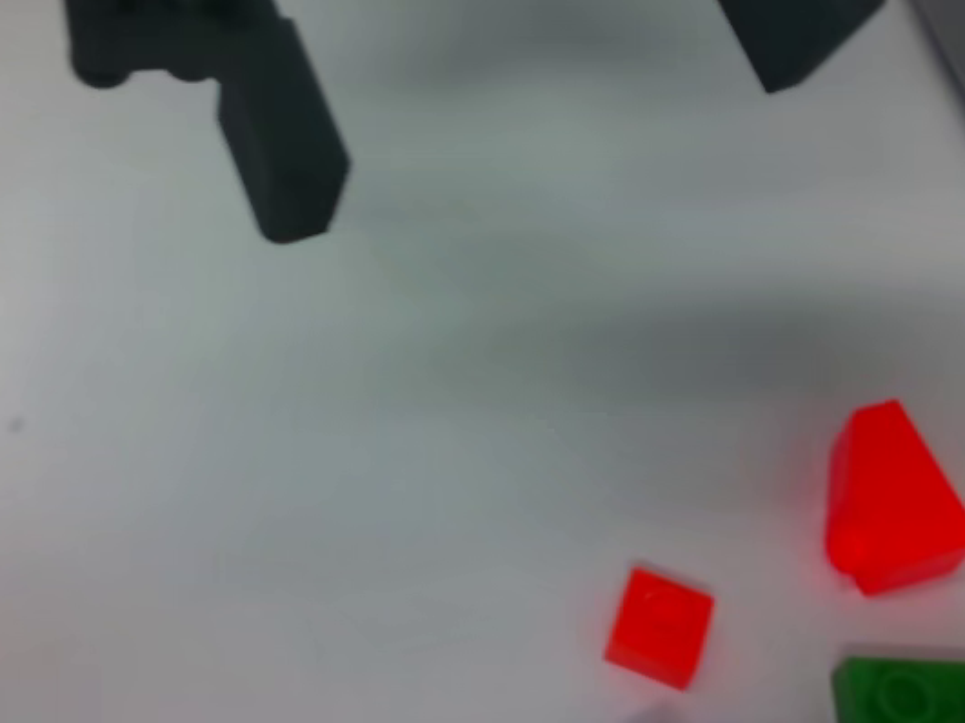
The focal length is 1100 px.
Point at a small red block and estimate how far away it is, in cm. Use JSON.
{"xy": [658, 629], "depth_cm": 19.5}
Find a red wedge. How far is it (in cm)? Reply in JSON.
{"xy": [896, 502], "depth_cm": 20.2}
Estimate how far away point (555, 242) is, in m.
0.26
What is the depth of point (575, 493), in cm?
22.1
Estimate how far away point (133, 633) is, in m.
0.21
